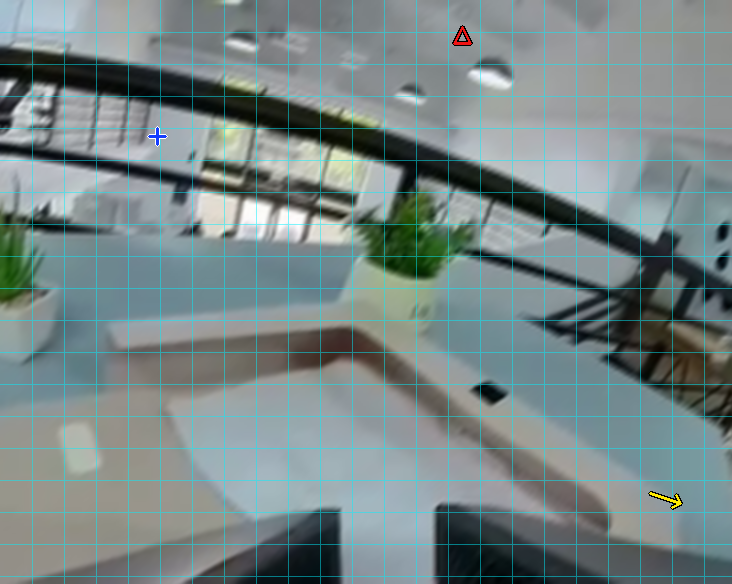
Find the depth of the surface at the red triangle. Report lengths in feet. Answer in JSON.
{"answer_ft": 17.6}
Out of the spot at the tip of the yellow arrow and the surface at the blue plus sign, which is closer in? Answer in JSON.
{"answer": "spot at the tip of the yellow arrow"}
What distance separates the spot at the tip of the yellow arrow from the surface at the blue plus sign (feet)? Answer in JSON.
{"answer_ft": 27.4}
